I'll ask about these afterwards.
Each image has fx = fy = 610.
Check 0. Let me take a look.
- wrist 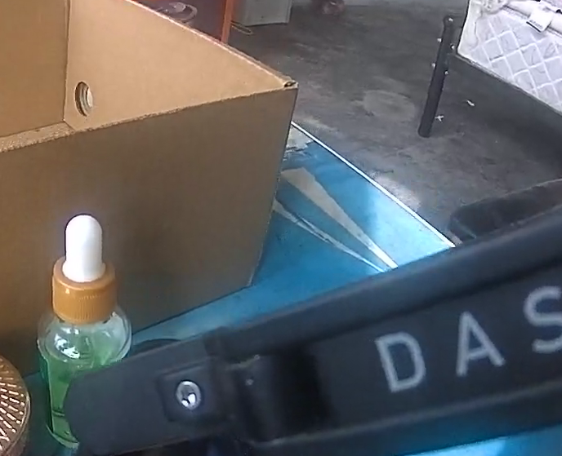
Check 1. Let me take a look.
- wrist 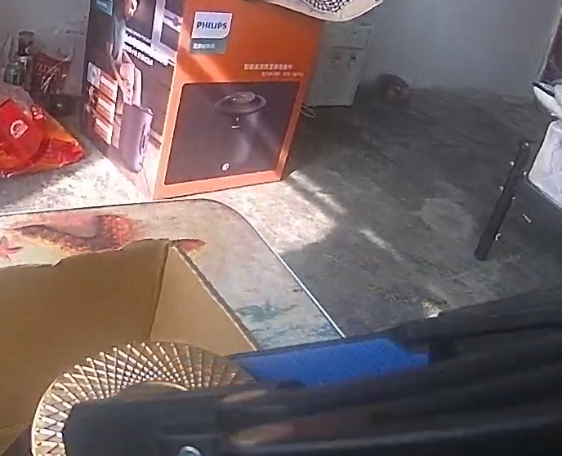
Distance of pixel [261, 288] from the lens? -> Around 1.7 feet.
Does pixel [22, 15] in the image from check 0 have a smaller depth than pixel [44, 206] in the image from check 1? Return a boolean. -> True
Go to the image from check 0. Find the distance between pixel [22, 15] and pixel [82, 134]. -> Around 0.8 feet.
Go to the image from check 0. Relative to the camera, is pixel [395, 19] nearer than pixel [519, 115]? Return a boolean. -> False
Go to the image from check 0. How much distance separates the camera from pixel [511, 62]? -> Around 4.9 feet.
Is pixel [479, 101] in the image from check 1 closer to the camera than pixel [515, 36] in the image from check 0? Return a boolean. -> False
